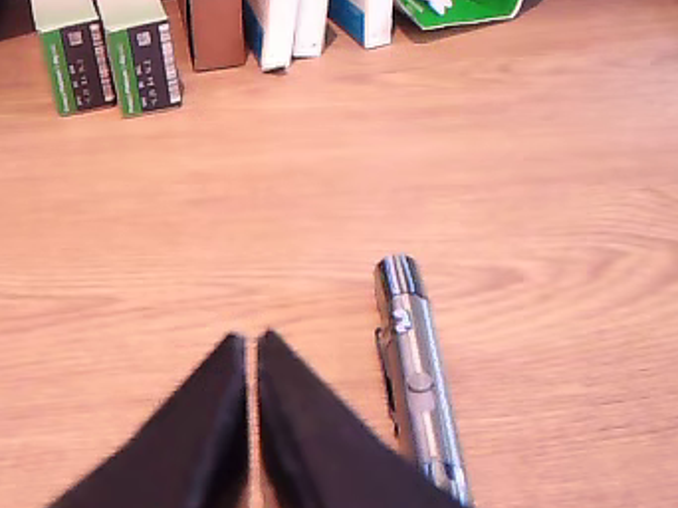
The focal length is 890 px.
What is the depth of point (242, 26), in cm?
49.2
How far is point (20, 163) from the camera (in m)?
0.440
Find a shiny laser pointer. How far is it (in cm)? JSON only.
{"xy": [419, 372], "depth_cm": 28.5}
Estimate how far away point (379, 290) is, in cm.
32.6
